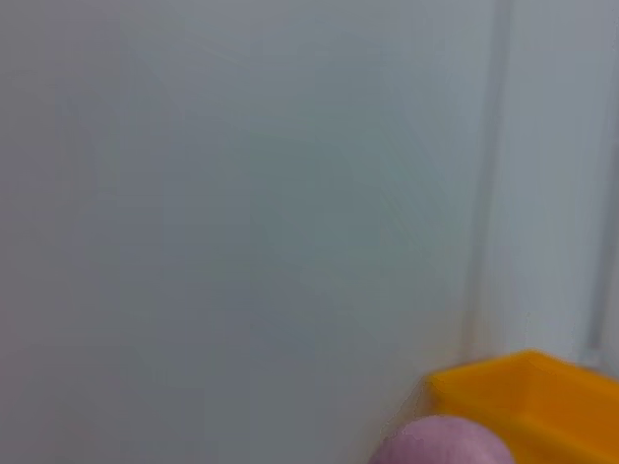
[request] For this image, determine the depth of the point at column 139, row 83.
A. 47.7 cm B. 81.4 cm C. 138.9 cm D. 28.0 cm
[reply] D
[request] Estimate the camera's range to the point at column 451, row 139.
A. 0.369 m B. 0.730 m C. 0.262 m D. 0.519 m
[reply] D
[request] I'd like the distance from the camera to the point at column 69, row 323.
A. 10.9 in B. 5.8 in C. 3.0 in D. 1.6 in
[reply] A
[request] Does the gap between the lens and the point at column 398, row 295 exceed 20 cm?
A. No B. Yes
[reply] B
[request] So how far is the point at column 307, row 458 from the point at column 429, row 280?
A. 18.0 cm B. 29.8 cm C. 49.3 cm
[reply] A
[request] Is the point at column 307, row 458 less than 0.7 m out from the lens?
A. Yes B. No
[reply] A
